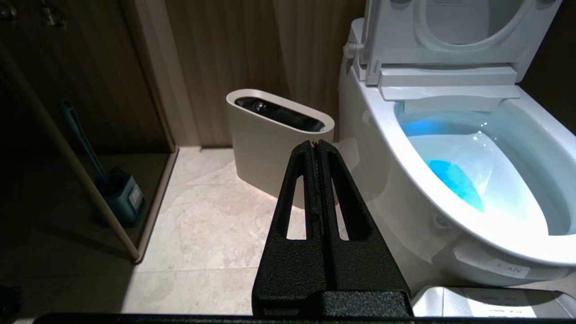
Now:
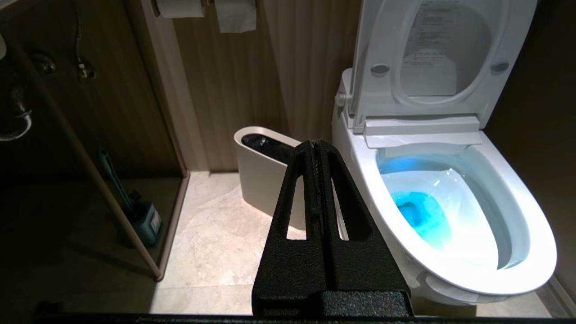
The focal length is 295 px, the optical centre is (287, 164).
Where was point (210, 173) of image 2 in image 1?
[202, 148]
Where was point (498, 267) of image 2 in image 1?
[550, 239]
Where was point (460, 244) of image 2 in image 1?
[495, 216]
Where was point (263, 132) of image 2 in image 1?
[260, 95]
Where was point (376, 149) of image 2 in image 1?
[394, 102]
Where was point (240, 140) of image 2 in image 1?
[233, 102]
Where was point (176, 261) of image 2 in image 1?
[158, 242]
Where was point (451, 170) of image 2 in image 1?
[479, 133]
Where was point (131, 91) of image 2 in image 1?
[108, 46]
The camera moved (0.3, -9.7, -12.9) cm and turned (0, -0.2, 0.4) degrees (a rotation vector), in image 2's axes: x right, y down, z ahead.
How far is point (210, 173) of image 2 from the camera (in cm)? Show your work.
Same point in image 1: (202, 148)
Lens distortion: small
Without the rotation = (202, 148) rotated by (0, 0.2, -0.4) degrees = (203, 149)
Parallax in y = 149 − 173 = -24 px
Pixels from centre = 149 − 164 = -15 px
Depth = (focal length × move down − pixels from centre × move ahead) / parallax = (295 × (-9.7) − (-15) × (-12.9)) / (-24) = (-2861.5 − 193.5) / (-24) = -3055 / (-24) = 127.3 cm
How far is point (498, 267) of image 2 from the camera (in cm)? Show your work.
Same point in image 1: (550, 239)
Lens distortion: small
Without the rotation = (550, 239) rotated by (0, 0.2, -0.4) degrees = (552, 237)
Parallax in x = 552 − 498 = 54 px
Pixels from centre = 552 − 287 = 265 px
Depth = (focal length × move right − pixels from centre × move ahead) / parallax = (295 × 0.3 − 265 × (-12.9)) / 54 = (88.5 − (-3418.5)) / 54 = 3507 / 54 = 64.9 cm
